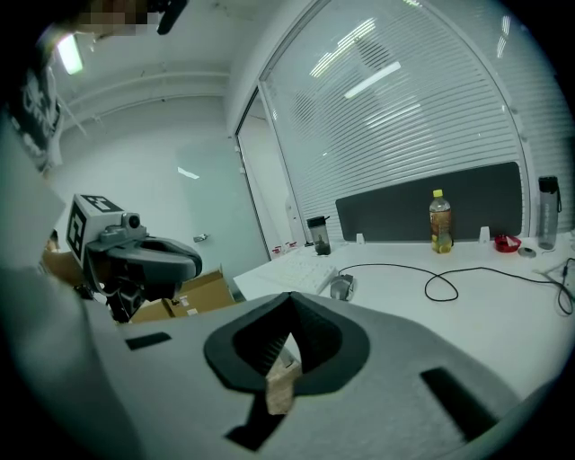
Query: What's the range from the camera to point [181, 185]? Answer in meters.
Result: The camera is separated from point [181, 185] by 1.45 meters.
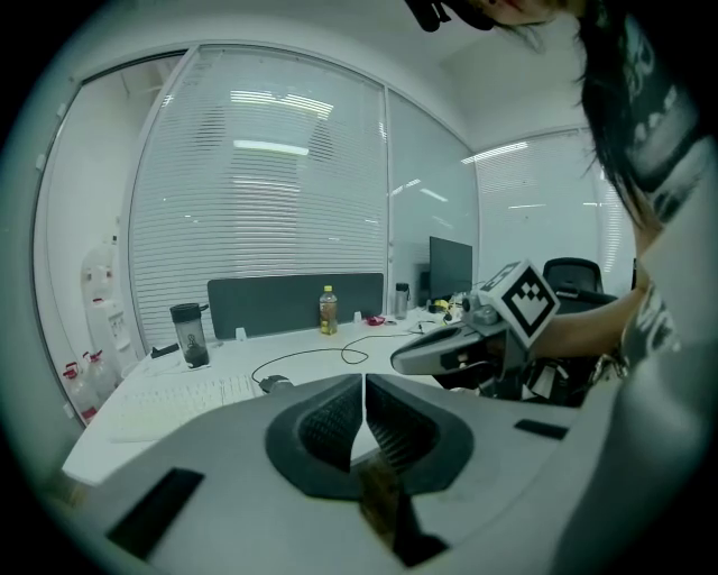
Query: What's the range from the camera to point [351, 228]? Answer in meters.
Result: The camera is separated from point [351, 228] by 0.82 meters.
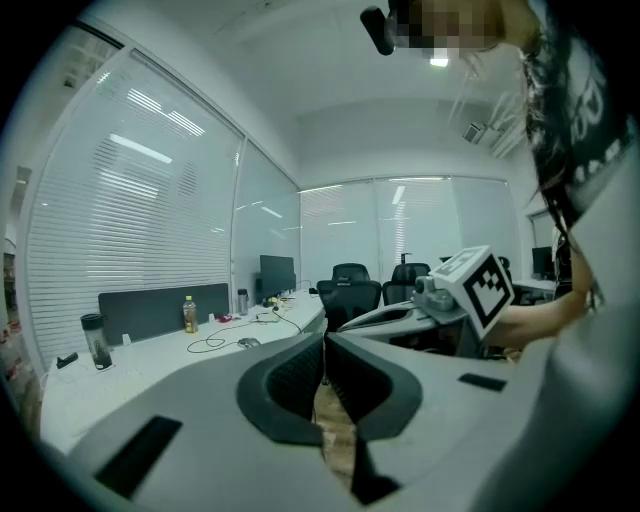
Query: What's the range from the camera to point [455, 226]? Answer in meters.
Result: The camera is separated from point [455, 226] by 1.74 meters.
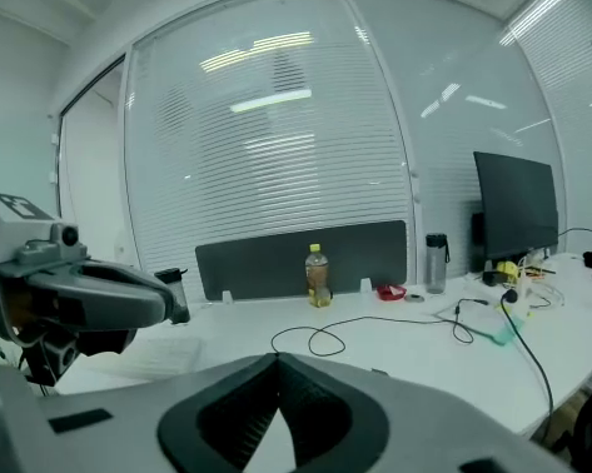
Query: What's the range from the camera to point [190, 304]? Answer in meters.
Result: The camera is separated from point [190, 304] by 0.73 meters.
